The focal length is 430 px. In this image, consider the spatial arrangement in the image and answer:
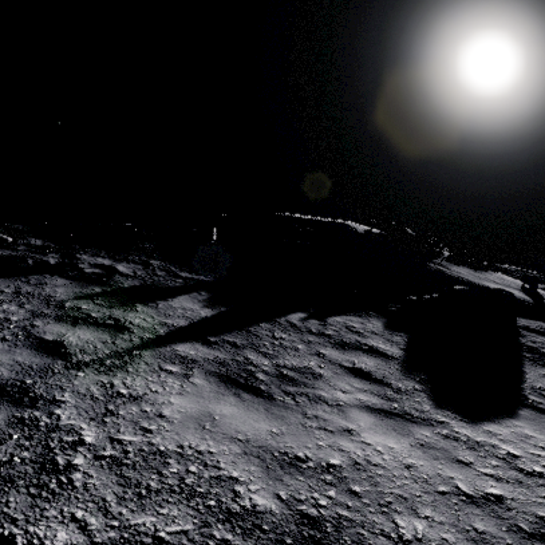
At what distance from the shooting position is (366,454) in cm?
411

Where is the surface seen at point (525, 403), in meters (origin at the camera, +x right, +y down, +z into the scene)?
(3.57, 1.81, 6.36)

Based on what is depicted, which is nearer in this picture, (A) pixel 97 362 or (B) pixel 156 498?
(B) pixel 156 498

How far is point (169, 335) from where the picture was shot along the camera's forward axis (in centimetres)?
646

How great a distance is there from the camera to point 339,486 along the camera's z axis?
3591 mm

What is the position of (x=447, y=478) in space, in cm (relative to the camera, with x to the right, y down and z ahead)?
(149, 173, 392)

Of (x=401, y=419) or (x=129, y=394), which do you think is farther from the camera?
(x=401, y=419)

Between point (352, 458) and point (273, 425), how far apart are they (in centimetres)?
82

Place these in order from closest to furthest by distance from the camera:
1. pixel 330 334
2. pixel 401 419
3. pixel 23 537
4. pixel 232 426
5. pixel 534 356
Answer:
pixel 23 537
pixel 232 426
pixel 401 419
pixel 330 334
pixel 534 356

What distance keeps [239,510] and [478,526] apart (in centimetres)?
173

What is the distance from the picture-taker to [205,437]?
13.2ft

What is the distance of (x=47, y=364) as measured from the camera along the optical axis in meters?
5.02

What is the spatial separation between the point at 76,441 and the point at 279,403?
209cm

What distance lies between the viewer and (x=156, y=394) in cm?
470

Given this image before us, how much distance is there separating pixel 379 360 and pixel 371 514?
3.78m

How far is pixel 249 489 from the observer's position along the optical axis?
3420mm

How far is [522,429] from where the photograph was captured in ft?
17.6

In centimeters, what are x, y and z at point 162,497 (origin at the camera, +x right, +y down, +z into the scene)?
(-77, 154, 321)

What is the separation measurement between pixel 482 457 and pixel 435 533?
1513mm

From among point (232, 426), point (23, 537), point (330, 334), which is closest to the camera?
point (23, 537)

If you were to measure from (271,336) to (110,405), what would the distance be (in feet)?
10.5

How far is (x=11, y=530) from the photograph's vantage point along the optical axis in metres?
2.77

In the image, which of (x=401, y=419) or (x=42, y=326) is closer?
(x=401, y=419)
